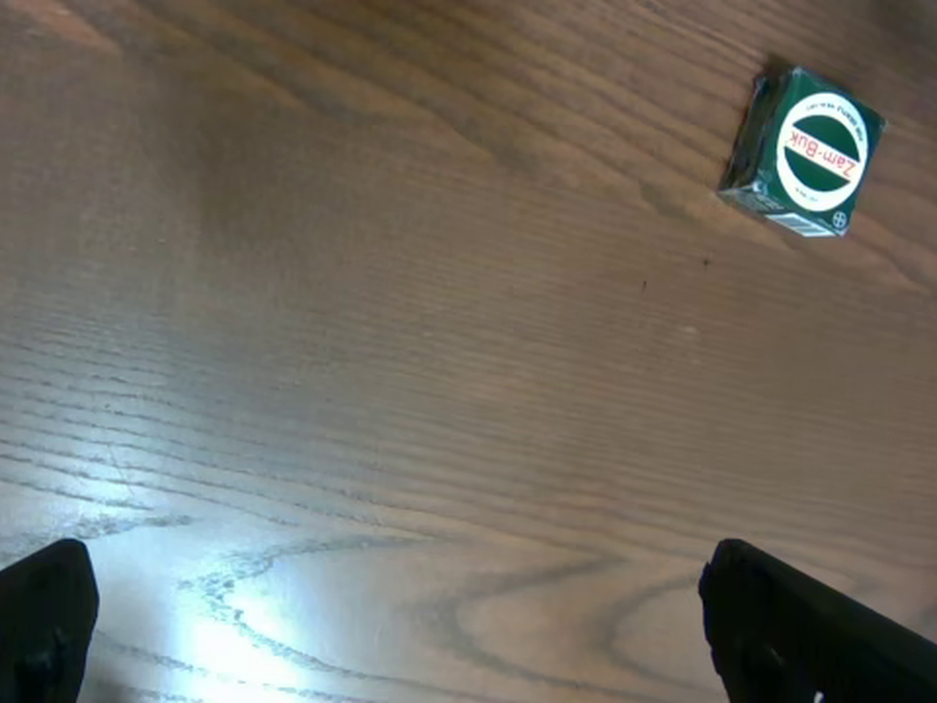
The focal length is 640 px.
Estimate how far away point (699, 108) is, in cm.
31.6
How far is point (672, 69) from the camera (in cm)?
31.0
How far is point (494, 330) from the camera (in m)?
0.303
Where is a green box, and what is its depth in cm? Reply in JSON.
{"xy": [811, 133], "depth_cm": 30.6}
